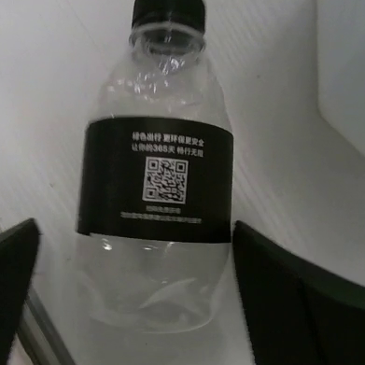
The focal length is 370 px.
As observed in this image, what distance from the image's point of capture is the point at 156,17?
0.455 feet

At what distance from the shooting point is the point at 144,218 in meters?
0.12

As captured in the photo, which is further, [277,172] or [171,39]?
[277,172]

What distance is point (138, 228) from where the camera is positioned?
11.7 centimetres

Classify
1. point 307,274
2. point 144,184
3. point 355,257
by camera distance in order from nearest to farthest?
point 307,274
point 144,184
point 355,257

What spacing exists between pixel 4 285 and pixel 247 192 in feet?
0.37

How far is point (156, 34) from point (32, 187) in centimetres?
10.0

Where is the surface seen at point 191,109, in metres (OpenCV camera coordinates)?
(0.003, -0.025, 0.125)

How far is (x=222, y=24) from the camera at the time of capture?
0.18 meters

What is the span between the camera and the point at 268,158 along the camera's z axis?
7.06 inches

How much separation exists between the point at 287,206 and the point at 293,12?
9.3cm

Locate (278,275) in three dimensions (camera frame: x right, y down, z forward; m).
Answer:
(0.026, 0.025, 0.100)

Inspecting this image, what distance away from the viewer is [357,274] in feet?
0.58

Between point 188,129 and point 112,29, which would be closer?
point 188,129

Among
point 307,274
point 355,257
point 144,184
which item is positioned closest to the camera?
point 307,274

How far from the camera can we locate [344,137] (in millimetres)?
178

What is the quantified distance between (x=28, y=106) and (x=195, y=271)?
0.12 meters

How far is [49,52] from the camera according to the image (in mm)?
185

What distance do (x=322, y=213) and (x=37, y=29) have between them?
0.559 ft

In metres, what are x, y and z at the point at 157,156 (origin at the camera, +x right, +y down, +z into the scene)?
(-0.008, -0.008, 0.119)

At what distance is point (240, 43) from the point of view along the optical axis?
0.18 m

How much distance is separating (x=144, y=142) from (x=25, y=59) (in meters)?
0.11

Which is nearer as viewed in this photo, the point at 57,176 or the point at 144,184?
the point at 144,184
